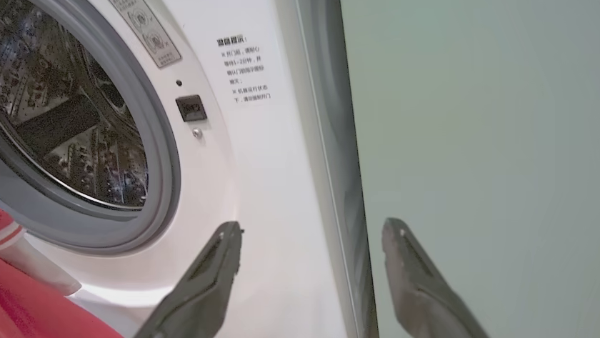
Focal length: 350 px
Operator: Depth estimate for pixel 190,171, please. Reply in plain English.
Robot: I'd estimate 0.342 m.
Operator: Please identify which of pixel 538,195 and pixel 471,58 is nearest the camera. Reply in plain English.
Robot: It looks like pixel 471,58 is nearer.
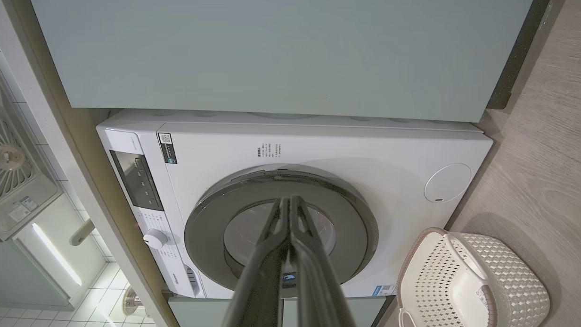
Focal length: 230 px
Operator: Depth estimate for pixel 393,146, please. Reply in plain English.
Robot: I'd estimate 0.473 m.
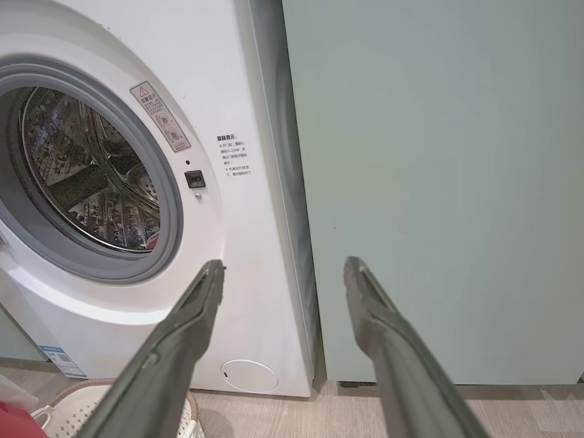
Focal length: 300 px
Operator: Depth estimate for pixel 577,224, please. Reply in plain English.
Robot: I'd estimate 0.338 m.
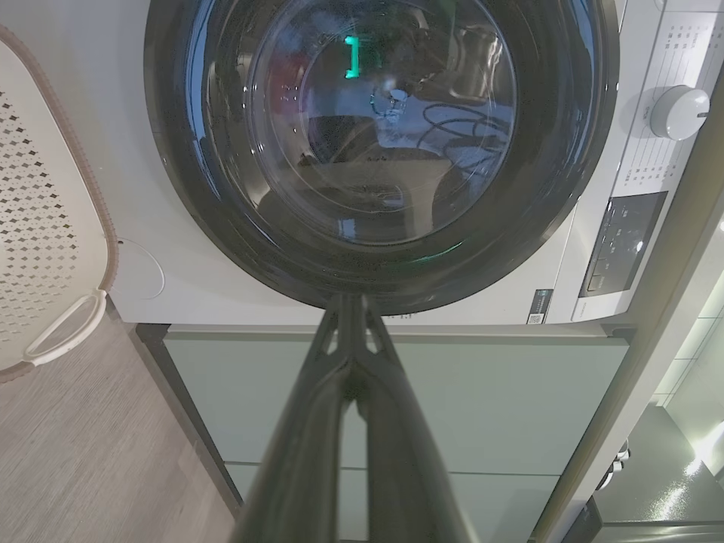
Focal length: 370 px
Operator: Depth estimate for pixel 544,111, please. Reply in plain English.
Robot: I'd estimate 0.393 m.
